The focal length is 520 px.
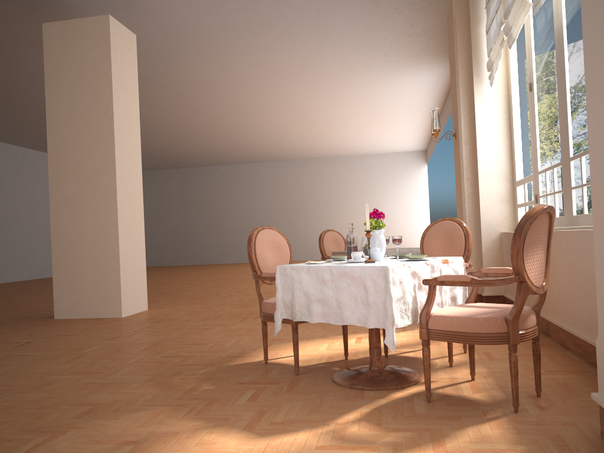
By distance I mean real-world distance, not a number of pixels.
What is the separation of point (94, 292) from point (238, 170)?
50.0 feet

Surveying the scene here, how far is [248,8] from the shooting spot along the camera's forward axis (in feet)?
23.4

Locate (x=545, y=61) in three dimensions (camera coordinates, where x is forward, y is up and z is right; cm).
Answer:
(422, 139, 196)

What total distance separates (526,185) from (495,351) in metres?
2.10

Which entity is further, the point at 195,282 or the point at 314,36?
the point at 195,282

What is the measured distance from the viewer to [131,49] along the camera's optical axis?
6.75m

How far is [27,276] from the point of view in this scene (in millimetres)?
15674

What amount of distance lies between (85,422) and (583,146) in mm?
3403

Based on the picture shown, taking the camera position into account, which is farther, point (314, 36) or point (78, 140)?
point (314, 36)

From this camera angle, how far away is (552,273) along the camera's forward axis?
3.77 meters

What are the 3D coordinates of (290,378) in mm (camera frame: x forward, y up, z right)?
(3098, -865, -68)

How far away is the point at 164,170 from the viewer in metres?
21.7

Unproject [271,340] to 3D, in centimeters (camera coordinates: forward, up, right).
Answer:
(435, -89, -26)

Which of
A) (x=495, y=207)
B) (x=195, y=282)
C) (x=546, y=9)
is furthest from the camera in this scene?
(x=195, y=282)

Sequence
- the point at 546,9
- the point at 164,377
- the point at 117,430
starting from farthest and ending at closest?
the point at 546,9
the point at 164,377
the point at 117,430

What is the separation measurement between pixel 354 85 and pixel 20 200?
10717 mm

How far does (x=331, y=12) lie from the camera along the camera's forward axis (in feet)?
24.1

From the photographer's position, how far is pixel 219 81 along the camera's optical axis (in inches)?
403

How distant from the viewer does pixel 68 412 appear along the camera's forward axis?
2.65m

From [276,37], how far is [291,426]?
7062 millimetres

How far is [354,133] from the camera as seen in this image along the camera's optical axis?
16041 millimetres

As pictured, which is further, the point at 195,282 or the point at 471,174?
the point at 195,282

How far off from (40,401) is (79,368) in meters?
0.78
